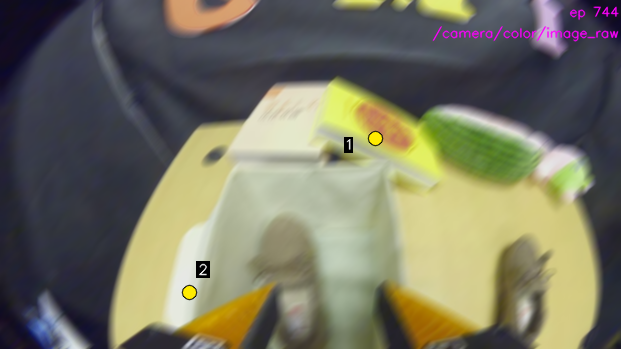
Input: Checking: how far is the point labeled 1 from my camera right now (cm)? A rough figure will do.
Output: Estimated at 38 centimetres.
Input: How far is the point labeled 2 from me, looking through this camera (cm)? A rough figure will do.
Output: The point labeled 2 sits about 33 centimetres away.
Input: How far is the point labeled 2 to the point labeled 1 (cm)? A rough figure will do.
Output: Roughly 45 centimetres.
